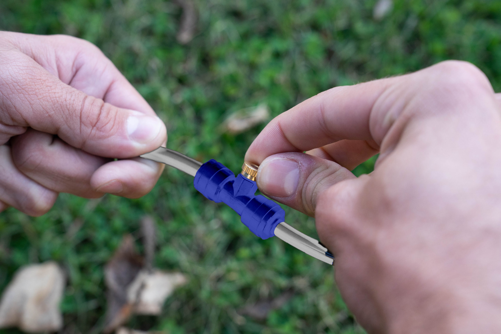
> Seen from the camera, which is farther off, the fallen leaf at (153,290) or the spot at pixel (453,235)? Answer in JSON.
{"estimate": "fallen leaf at (153,290)"}
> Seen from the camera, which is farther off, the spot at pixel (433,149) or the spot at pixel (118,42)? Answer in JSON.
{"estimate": "spot at pixel (118,42)"}
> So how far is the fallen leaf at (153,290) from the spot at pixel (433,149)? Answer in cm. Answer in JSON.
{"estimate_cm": 26.6}
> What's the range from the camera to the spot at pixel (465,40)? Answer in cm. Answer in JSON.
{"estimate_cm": 49.3}
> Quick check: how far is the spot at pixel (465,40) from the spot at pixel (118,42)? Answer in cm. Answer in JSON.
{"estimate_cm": 34.7}
